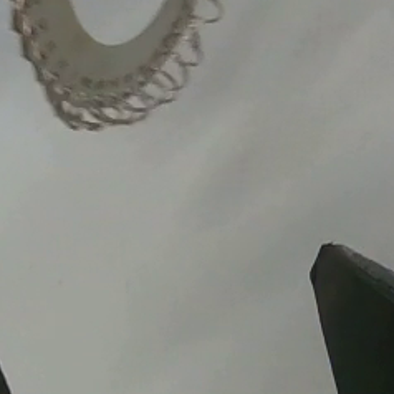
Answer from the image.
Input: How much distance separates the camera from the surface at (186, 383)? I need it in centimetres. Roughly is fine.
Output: Approximately 35 centimetres
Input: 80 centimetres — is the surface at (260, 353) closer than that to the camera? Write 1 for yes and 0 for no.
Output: 1
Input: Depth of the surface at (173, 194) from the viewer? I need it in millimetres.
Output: Approximately 399 millimetres
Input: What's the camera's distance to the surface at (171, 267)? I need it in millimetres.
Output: Approximately 381 millimetres
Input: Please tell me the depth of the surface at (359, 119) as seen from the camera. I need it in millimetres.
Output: Approximately 384 millimetres
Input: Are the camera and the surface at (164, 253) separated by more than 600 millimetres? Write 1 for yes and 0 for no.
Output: 0
